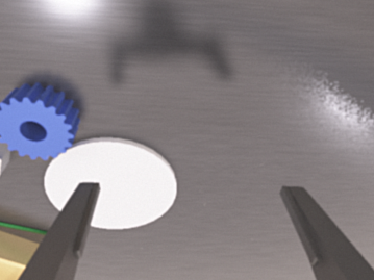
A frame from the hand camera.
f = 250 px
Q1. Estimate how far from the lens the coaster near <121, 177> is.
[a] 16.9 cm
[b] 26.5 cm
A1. [a] 16.9 cm

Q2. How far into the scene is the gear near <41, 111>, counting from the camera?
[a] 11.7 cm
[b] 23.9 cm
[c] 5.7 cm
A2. [a] 11.7 cm

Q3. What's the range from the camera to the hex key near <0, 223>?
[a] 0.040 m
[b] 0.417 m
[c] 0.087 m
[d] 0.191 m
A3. [d] 0.191 m

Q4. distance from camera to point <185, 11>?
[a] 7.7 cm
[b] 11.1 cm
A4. [b] 11.1 cm

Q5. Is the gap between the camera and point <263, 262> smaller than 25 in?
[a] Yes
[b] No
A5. [a] Yes

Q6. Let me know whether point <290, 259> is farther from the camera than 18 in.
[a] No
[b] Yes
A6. [a] No

